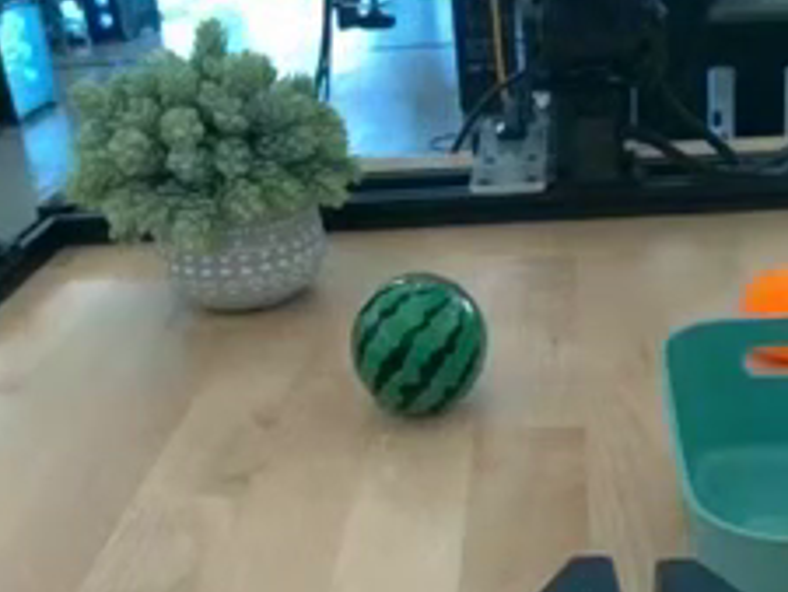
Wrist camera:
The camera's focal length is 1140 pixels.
Input: If the robot grabbed at the view's centre and missed the teal tupperware, on which side of the teal tupperware did that attempt land, left or right?
Output: left
Input: Sorting by position in the frame with the lowest in the image listed first, which of the dark green striped ball or the teal tupperware comes first?
Output: the teal tupperware
Input: If a printer prints this photo starting from its top edge, which of the teal tupperware or the dark green striped ball gets printed first?
Output: the dark green striped ball
Input: If the teal tupperware were pushed directly away from the centre of the photo, which way would it move in the image, left or right?
Output: right
